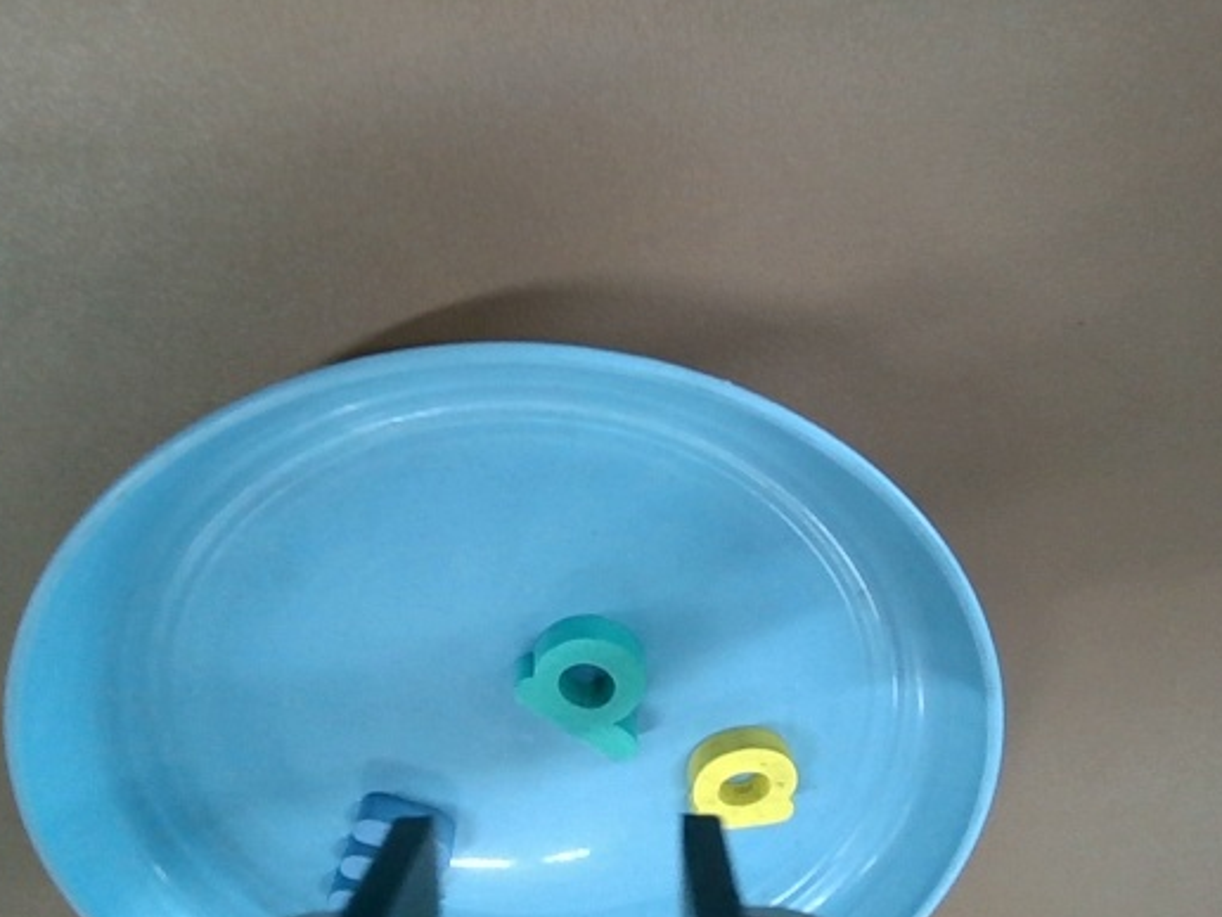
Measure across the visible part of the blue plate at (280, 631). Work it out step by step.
Actual size ≈ 18.9 cm
Edges: (8, 709), (1000, 709)
Size in the image = 1000 − 8 = 992 px
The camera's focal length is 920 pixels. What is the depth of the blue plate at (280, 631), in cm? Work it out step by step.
Depth = focal length × actual size / size in the image = 920 × 18.9 / 992 = 17.5 cm
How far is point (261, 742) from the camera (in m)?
0.198
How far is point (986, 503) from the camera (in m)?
0.187
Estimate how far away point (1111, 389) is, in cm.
17.7
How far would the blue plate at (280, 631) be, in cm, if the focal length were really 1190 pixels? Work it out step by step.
Depth = focal length × actual size / size in the image = 1190 × 18.9 / 992 = 22.7 cm
